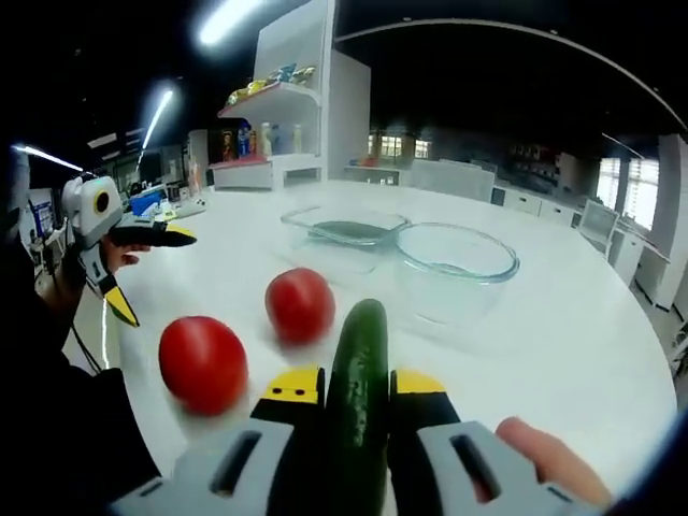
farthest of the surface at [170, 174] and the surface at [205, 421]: surface at [170, 174]
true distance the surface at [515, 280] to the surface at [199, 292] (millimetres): 488
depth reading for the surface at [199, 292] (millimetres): 265
